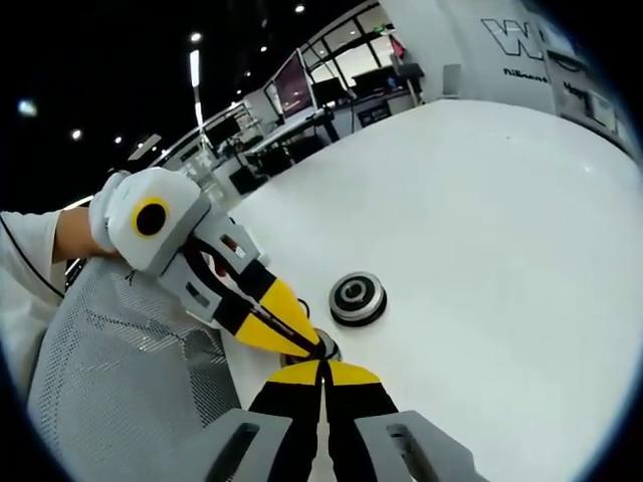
Comparing pixel (445, 268) with pixel (185, 284), the object at greater depth is pixel (445, 268).
Pixel (282, 195) sits 42.6 cm from the camera.
Along the camera's viewing axis, pixel (175, 157) is 369.4 cm out.
The range from the camera to pixel (316, 370) is 9.2 cm.
The estimated distance from pixel (461, 338) to pixel (198, 138) is 549.5 cm.
Straight-line distance, pixel (316, 370) to pixel (445, 268): 12.8 cm.
The difference in camera distance, pixel (198, 138) minus pixel (461, 338), is 363.7 cm.
